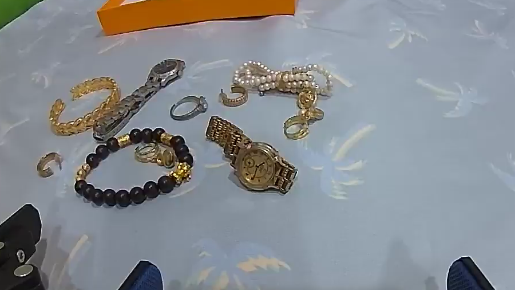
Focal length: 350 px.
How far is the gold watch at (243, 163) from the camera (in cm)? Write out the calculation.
Physical span ~ 1.9 cm
Edge pixels: (237, 176), (256, 141)
Apparent span = sqrt((256 - 237)**2 + (176 - 141)**2) = 40 px
Distance = focal length * physical span / apparent span = 350 * 1.9 / 40 = 16.6 cm
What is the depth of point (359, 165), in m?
0.18
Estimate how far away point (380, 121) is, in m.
0.20
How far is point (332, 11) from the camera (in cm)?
30.6
